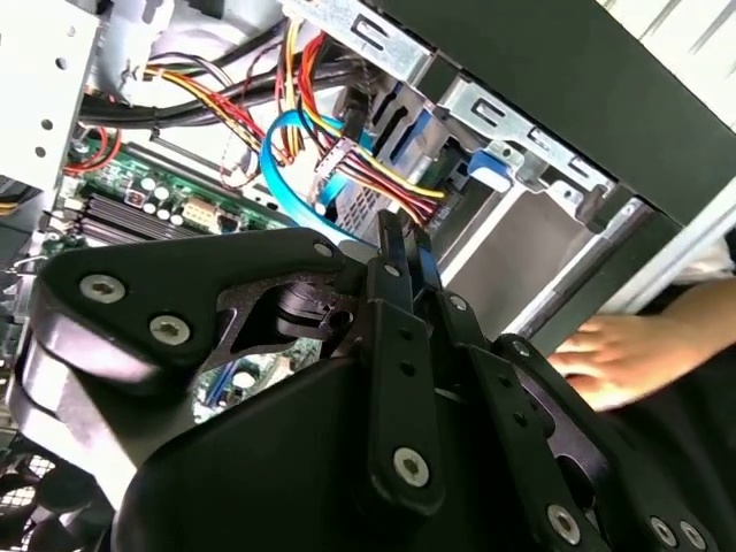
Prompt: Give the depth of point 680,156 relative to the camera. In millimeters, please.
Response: ~167 mm

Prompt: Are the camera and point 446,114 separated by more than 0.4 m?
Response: no

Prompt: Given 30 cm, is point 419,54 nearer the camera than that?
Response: yes

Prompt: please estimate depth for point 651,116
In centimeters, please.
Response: ~15.6 cm

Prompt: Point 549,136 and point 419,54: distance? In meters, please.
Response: ~0.056 m

